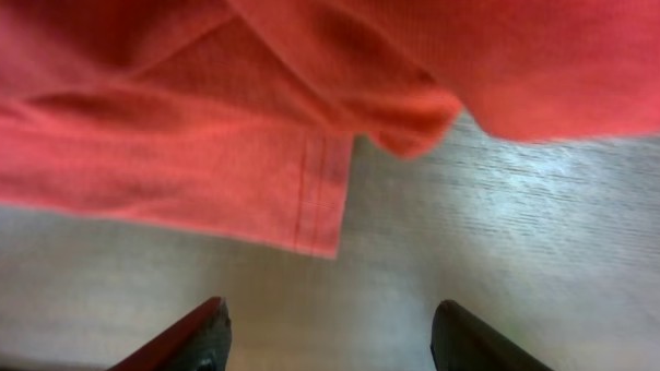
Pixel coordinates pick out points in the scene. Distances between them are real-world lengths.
### How far does the spot at pixel (413, 290) sit from the spot at pixel (168, 296)? A rough figure will do. Reply in plain English.
Straight-line distance, the spot at pixel (168, 296) to the spot at pixel (413, 290): 117 mm.

### Work out how far the spot at pixel (251, 361) is from the camera's viewpoint. A rough figure will do. Reply in plain English.
From the lens, the spot at pixel (251, 361) is about 204 mm away.

### What's the distance to the spot at pixel (168, 296) from the camera position? A rough figure will do. Reply in plain English.
The spot at pixel (168, 296) lies at roughly 171 mm from the camera.

### From this vantage point, how far off is the spot at pixel (413, 290)? A rough figure will do. Reply in plain English.
Measured from the camera, the spot at pixel (413, 290) is 161 mm away.

### Please tell me the depth of the spot at pixel (110, 260) as seen from the camera. A rough figure will do. Reply in plain English.
The spot at pixel (110, 260) has a depth from the camera of 158 mm.

### Is the spot at pixel (67, 327) more remote from the camera than the spot at pixel (376, 289)?
yes

